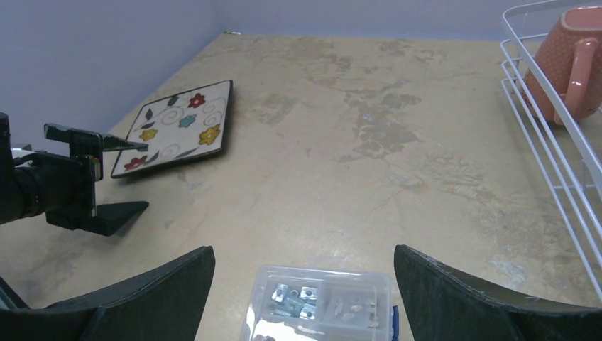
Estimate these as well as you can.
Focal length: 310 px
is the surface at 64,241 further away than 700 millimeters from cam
no
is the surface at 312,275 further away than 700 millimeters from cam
no
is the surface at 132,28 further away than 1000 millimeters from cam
no
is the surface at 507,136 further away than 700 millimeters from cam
no
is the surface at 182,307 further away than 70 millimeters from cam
yes
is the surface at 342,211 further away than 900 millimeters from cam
no
